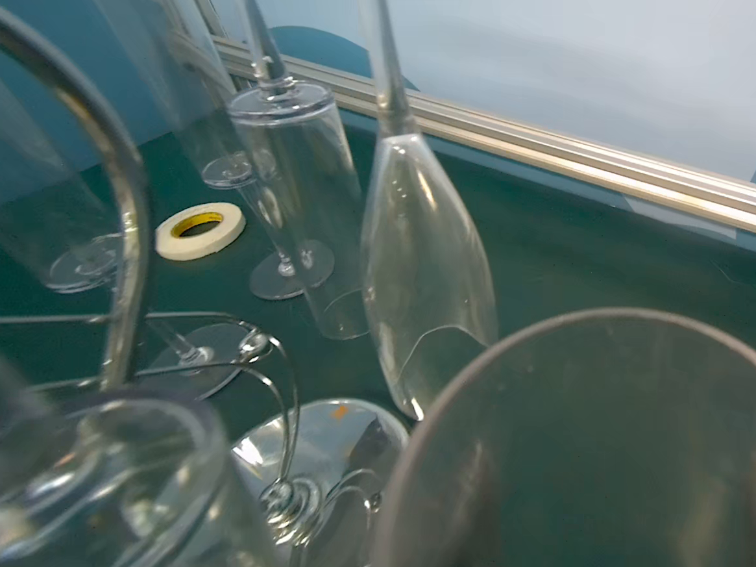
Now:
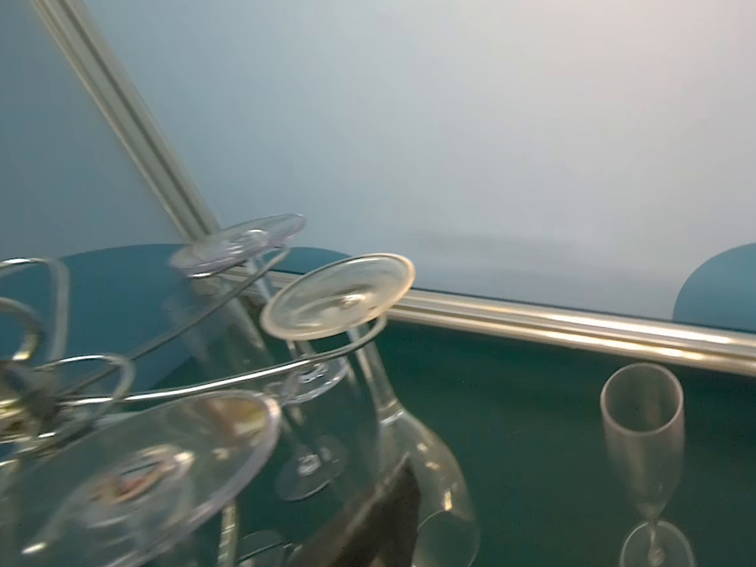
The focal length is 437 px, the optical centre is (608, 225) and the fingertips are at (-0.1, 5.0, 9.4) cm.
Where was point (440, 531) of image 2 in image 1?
[445, 353]
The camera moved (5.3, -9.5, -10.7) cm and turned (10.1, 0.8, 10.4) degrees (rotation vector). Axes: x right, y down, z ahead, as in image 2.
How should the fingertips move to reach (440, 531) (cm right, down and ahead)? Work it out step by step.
Same point in image 1: (445, 353)
Lens distortion: small, but non-square pixels can throw off triangulation
Depth by eye: about 28.0 cm
Right of the camera: about -10.8 cm
Down from the camera: about 18.4 cm
From the fingertips = (right, down, depth) - fingertips = (-10.8, 18.4, 28.0) - (-0.1, 5.0, 9.4) = (-10.7, 13.4, 18.6) cm
Between the fingers? no
